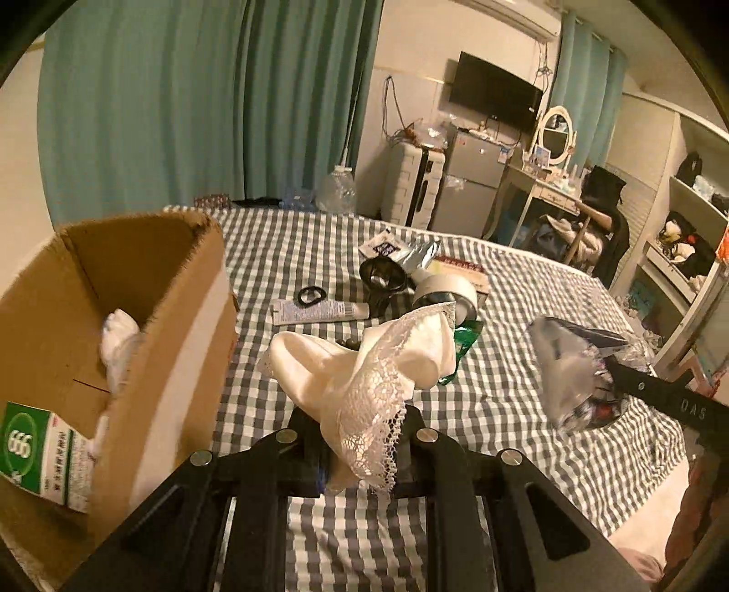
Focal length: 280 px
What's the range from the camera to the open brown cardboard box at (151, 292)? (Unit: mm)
242 mm
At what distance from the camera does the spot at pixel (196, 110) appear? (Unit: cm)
106.1 cm
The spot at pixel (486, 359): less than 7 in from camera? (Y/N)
N
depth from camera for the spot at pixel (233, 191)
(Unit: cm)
184.7 cm
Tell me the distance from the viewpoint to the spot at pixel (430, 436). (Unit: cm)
7.7 cm
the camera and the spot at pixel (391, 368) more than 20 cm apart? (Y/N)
N
